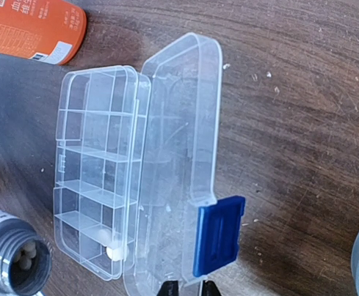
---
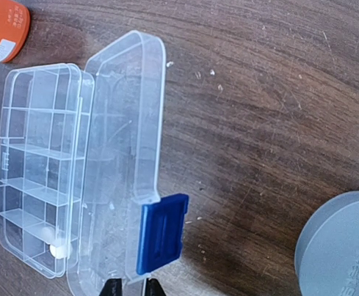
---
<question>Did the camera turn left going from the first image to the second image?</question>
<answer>no</answer>
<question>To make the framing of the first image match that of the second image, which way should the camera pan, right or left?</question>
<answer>right</answer>
